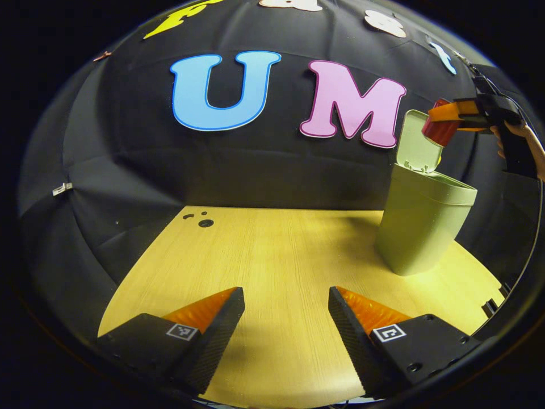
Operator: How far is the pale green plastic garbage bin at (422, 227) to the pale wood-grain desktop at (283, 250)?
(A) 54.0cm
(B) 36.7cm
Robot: (B) 36.7cm
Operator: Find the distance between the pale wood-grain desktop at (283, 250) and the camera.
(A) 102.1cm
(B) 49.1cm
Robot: (B) 49.1cm
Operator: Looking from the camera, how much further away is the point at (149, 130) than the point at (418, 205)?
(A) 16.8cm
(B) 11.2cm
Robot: (A) 16.8cm
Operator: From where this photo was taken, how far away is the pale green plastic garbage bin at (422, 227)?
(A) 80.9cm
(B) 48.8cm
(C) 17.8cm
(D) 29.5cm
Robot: (D) 29.5cm
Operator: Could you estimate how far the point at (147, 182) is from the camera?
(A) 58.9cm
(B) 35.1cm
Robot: (A) 58.9cm
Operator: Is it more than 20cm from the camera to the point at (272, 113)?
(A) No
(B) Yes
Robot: (B) Yes
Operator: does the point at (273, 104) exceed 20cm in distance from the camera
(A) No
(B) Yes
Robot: (B) Yes
